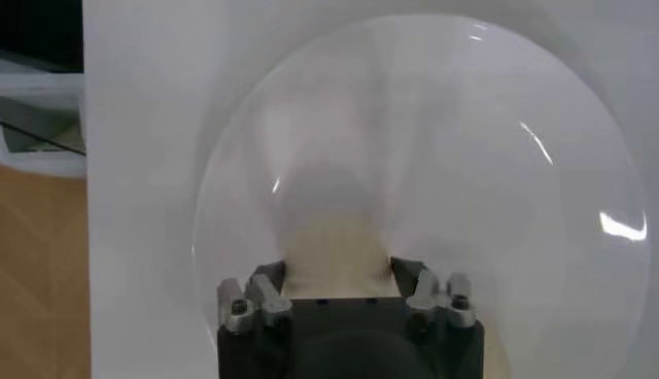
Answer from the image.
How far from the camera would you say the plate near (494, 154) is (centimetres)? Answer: Looks like 25.7 centimetres.
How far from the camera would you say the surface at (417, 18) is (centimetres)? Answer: Looks like 23.2 centimetres.
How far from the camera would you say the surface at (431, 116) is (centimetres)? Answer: Looks like 25.3 centimetres.
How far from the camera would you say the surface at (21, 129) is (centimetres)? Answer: Looks like 75.5 centimetres.
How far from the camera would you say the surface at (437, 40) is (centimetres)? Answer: Looks like 23.8 centimetres.
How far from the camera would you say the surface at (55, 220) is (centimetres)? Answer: Looks like 100.7 centimetres.
